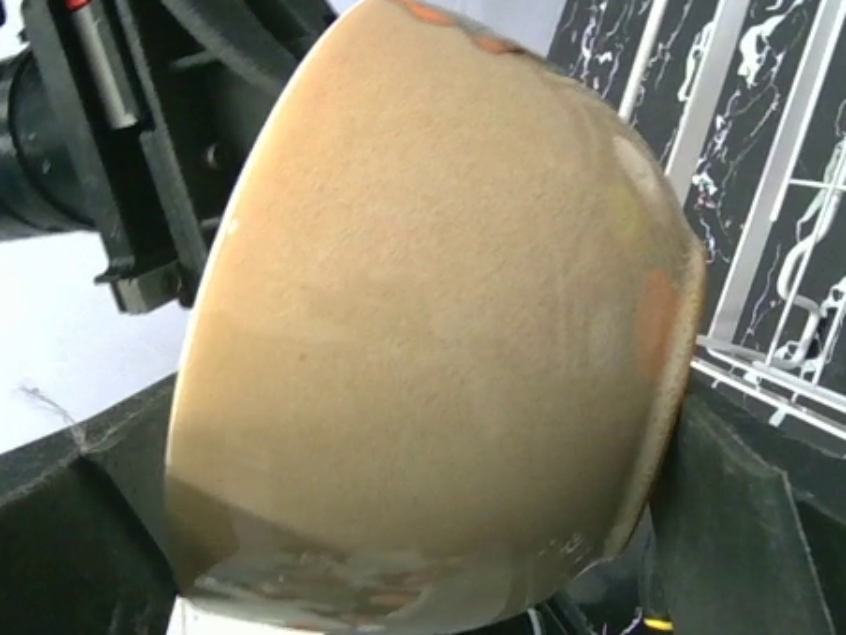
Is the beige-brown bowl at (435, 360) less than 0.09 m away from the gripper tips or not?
Yes.
